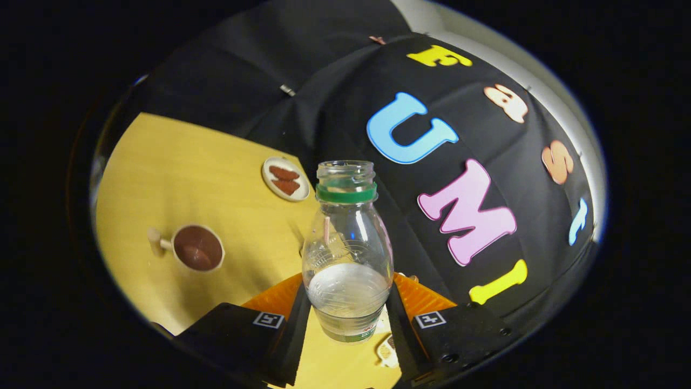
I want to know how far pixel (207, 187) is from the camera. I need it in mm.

~345 millimeters

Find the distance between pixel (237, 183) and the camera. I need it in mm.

~445 millimeters

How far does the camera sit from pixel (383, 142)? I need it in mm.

~643 millimeters

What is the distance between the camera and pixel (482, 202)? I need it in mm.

~496 millimeters

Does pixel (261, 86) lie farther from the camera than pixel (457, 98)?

Yes

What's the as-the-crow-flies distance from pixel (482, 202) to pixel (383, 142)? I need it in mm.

~453 millimeters

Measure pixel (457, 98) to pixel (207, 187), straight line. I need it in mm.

~970 millimeters

